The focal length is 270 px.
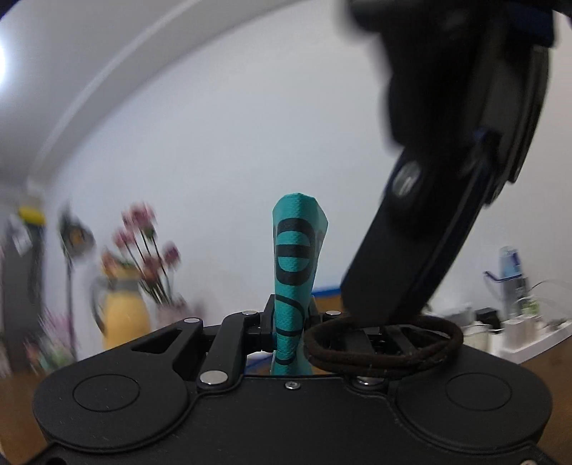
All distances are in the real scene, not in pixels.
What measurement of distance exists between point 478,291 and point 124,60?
224.5 cm

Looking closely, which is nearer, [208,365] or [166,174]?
[208,365]

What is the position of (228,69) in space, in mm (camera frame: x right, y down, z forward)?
(-308, -809, 1080)

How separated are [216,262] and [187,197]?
1.068 ft

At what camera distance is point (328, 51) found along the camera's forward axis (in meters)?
0.856

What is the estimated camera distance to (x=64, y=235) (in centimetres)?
107.5

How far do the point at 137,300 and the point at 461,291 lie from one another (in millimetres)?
850

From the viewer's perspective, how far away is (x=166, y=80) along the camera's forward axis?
51.85 inches

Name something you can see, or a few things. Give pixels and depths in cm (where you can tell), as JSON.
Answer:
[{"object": "dark hair band", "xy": [384, 345]}, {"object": "shopping bag", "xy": [294, 282], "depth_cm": 10.1}]

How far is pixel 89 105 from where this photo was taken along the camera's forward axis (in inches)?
61.16

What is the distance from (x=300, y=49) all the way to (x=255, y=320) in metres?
1.137

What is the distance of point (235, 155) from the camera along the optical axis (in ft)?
3.215

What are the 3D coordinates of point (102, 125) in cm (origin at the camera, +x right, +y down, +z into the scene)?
(-159.1, -92.9, 167.2)

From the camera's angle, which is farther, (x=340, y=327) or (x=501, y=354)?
(x=501, y=354)

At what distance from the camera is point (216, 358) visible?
0.069 m

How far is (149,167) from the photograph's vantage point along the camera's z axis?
1.220 metres

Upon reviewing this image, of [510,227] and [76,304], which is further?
[76,304]

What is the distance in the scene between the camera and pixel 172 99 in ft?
4.072
